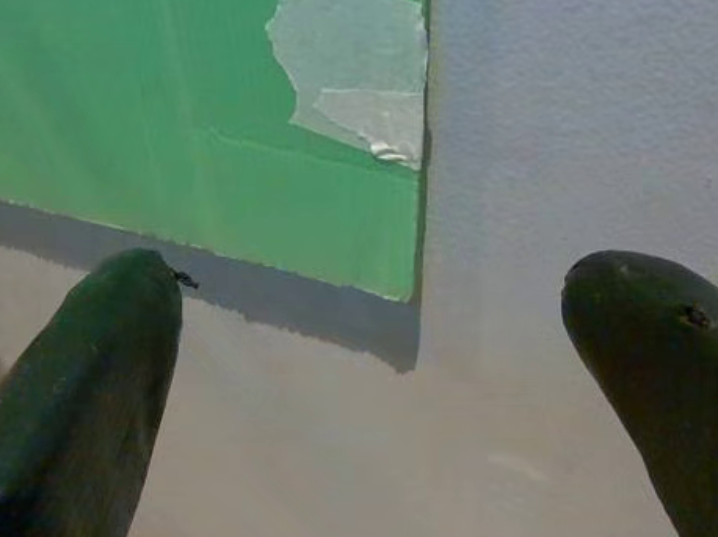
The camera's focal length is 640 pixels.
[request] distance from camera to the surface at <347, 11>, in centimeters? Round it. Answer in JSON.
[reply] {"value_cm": 18}
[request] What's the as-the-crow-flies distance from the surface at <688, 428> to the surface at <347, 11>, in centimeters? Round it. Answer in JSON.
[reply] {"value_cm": 15}
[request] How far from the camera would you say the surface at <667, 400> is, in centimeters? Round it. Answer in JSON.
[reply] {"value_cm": 8}
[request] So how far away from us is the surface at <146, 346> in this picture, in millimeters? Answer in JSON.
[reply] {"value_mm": 81}
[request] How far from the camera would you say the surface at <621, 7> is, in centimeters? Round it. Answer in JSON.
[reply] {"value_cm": 17}
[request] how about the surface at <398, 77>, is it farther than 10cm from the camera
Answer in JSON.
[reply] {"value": true}
